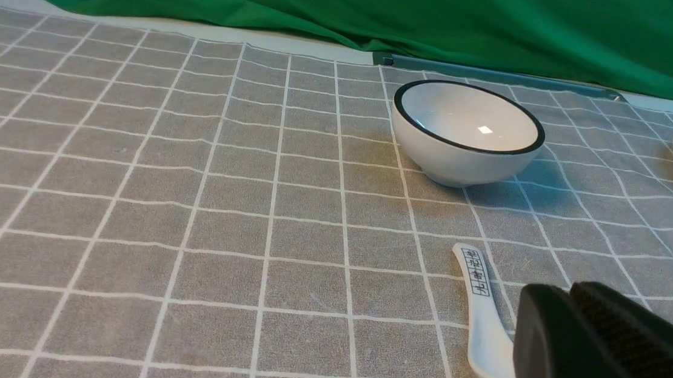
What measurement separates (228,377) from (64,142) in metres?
0.22

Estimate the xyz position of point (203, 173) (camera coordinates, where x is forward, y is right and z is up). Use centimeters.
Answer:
(38.2, -9.2, 1.1)

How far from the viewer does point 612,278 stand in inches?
14.22

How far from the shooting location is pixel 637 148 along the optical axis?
53.1cm

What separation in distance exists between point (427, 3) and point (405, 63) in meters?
0.07

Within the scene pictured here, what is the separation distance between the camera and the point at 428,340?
29.3cm

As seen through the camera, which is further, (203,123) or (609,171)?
(609,171)

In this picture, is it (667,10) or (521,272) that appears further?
(667,10)

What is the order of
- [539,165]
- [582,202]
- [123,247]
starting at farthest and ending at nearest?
[539,165] → [582,202] → [123,247]

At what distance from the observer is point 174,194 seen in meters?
0.36

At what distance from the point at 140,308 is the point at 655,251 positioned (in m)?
0.35

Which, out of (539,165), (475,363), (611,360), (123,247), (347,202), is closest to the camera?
(611,360)

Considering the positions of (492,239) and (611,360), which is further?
(492,239)

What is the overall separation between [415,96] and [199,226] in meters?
0.20

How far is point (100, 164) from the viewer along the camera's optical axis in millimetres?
372

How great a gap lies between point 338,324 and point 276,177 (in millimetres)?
136

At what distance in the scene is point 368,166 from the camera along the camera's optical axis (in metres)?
0.42

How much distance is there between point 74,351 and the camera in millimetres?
256

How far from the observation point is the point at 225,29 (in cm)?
60.6

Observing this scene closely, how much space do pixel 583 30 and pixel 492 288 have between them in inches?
16.39

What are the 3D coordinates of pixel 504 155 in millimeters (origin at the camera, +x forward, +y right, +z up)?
(366, 113, 23)

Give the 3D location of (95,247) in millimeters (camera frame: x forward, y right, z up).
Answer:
(310, -134, -33)

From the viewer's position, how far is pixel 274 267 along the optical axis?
31.9 centimetres
